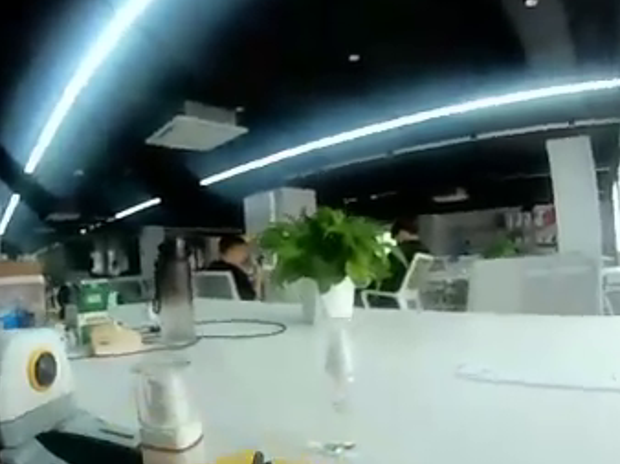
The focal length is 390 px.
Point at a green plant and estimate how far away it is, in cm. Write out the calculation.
Pixel: (323, 248)
Opposite edges: (276, 268), (386, 233)
Size in pixels = sqrt((386 - 276)^2 + (268 - 233)^2) = 115 px
True size ≈ 30.4 cm
Distance = focal length * true size / size in pixels = 390 * 30.4 / 115 = 103.1 cm
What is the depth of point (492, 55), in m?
2.528
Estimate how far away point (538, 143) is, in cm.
404.7
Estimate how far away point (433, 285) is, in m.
3.237
